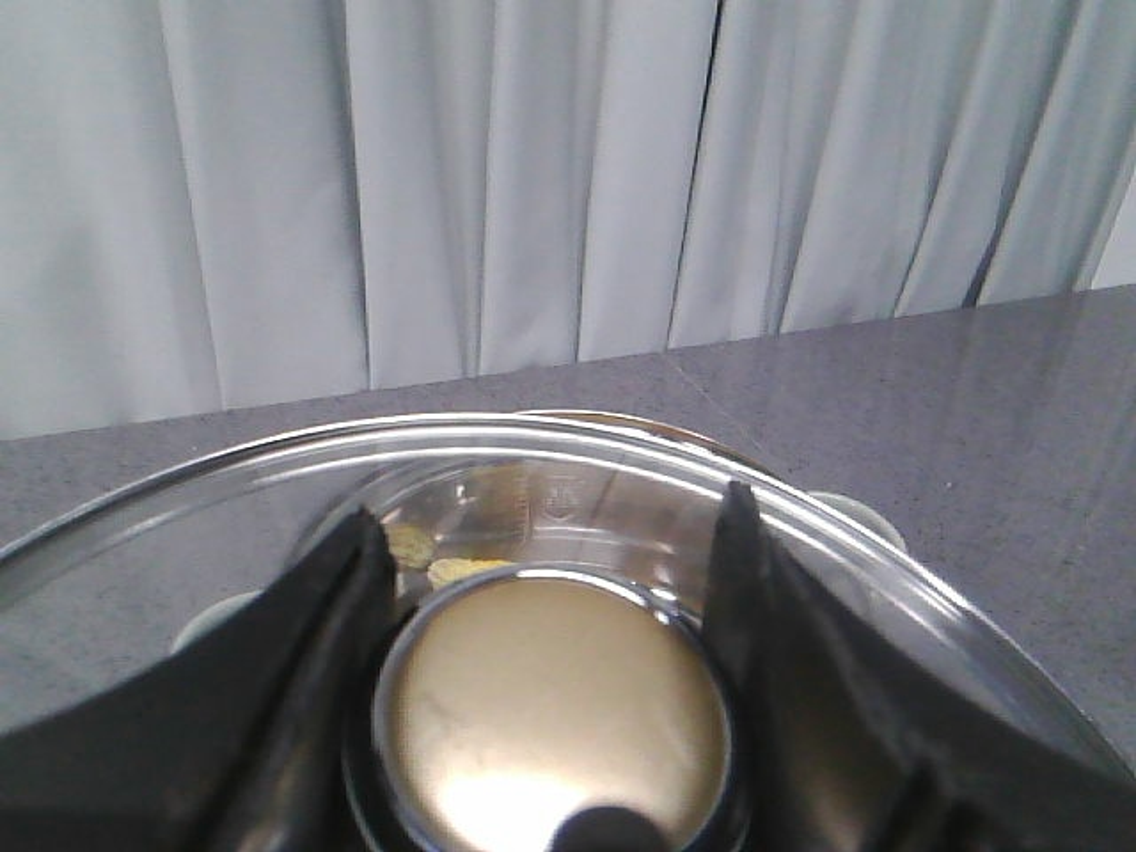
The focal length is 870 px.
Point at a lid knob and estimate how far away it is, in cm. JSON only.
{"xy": [556, 709], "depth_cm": 9.3}
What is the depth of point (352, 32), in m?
0.58
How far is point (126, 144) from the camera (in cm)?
57.0
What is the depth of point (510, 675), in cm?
9.6
